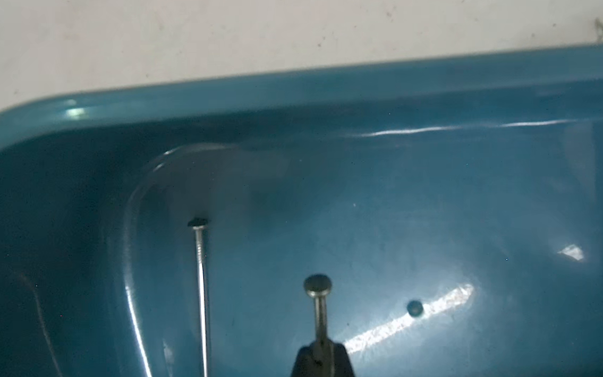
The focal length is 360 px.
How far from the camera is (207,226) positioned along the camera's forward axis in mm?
131

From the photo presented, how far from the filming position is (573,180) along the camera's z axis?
122mm

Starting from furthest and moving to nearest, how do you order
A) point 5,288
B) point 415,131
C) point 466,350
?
point 466,350, point 415,131, point 5,288

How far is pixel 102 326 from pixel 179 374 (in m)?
0.033

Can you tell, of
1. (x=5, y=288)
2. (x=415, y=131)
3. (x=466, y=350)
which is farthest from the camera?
(x=466, y=350)

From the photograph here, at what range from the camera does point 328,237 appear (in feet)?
0.432

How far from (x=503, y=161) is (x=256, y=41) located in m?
0.094

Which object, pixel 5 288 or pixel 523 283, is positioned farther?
pixel 523 283

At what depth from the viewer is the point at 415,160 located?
12.3 cm

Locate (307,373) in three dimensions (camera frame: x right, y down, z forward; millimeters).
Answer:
(2, 39, 85)

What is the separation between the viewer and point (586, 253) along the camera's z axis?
0.424ft

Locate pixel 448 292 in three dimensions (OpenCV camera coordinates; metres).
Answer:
(0.056, 0.036, 0.135)

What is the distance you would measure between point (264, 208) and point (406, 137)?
55mm

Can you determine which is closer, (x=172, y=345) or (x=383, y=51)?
(x=383, y=51)

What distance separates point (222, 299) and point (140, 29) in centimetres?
9.4

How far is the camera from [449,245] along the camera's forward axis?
0.428ft

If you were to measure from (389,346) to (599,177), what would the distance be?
0.097 m

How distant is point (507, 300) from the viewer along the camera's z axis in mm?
135

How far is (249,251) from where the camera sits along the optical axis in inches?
5.27

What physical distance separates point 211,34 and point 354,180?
67 mm

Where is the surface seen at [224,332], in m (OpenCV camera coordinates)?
(-0.029, 0.051, 0.141)

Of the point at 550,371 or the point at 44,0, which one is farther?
the point at 550,371

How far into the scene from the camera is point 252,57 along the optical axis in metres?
0.121
